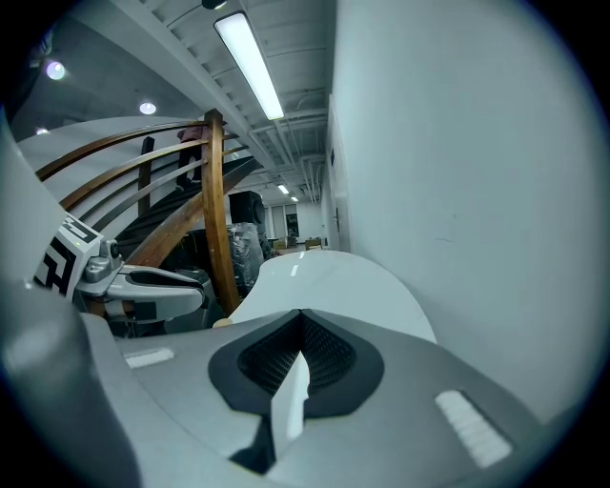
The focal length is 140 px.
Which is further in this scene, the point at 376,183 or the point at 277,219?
the point at 277,219

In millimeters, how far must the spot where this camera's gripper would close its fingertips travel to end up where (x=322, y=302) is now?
307

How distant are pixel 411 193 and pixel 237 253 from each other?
5.714 ft

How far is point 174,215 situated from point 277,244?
11.044ft

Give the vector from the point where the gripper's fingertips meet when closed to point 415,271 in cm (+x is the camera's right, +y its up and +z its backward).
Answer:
(32.1, -3.1, -23.6)

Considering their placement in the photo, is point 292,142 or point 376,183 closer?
point 376,183

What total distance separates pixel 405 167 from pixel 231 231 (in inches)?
67.80

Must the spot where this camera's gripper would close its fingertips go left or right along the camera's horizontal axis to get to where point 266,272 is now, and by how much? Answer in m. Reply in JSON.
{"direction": "left", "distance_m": 0.181}

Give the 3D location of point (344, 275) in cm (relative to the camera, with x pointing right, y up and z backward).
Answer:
(16.2, -13.6, -54.7)

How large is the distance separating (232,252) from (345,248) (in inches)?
52.67

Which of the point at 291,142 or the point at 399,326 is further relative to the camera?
the point at 291,142

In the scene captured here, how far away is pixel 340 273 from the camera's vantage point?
0.58m

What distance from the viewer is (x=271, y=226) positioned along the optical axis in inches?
164.41

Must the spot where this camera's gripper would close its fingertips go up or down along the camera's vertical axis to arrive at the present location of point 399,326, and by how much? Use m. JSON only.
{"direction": "down", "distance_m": 0.121}

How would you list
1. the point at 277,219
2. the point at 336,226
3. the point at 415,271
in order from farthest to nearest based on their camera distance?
the point at 277,219, the point at 336,226, the point at 415,271

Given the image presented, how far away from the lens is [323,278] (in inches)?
21.67

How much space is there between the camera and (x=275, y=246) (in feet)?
13.89

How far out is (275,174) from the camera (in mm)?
3201

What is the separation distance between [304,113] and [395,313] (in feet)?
6.37

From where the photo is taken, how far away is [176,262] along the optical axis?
1.23 metres

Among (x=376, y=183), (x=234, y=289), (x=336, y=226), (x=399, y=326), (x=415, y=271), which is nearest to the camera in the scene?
(x=399, y=326)

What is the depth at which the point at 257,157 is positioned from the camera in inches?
90.65

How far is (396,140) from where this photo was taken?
1.110ft

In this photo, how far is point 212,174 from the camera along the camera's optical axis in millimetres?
1118

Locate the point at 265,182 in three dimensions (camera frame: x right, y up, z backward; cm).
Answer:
(-92.5, 143.9, -331.9)

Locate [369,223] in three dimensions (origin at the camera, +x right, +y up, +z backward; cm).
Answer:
(33.9, 9.2, -70.0)

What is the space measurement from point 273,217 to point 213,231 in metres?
3.04
